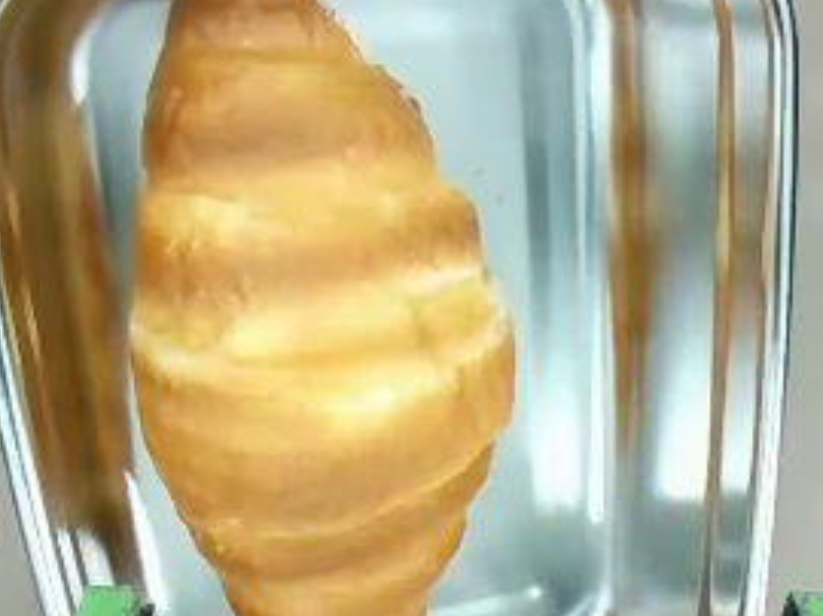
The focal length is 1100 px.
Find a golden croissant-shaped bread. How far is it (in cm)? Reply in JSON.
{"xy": [324, 358], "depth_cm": 17.2}
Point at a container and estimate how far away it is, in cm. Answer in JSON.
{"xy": [589, 35], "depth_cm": 20.9}
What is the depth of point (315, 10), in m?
0.176
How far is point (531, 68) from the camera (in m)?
0.211
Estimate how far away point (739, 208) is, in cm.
18.2
